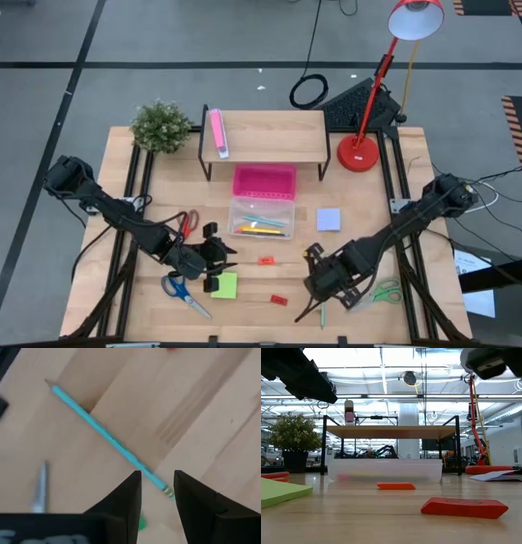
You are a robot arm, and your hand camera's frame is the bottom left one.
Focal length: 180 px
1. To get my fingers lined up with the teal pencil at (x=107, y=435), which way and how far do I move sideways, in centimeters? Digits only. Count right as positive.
-4.5
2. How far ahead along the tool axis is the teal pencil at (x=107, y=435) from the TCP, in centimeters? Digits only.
8.5
